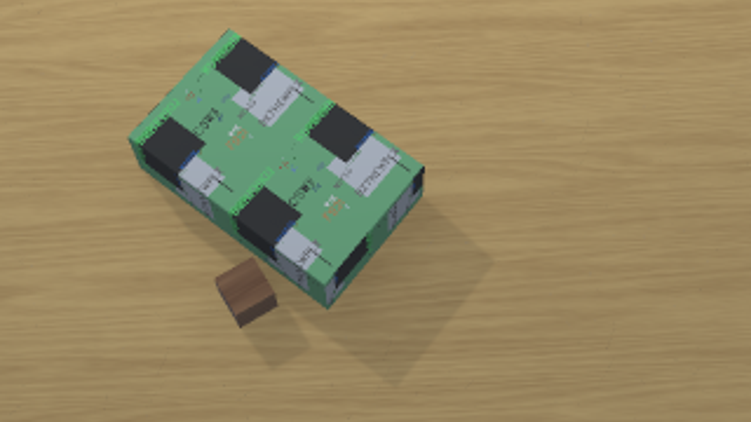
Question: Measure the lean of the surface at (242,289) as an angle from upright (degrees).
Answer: about 90 degrees

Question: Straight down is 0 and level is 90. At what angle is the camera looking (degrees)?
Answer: about 21 degrees

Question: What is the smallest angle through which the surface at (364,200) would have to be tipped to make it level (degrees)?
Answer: about 0 degrees

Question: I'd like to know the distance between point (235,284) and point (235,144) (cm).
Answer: about 11 centimeters

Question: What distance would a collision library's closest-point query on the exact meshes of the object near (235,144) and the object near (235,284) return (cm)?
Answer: about 1 centimeter

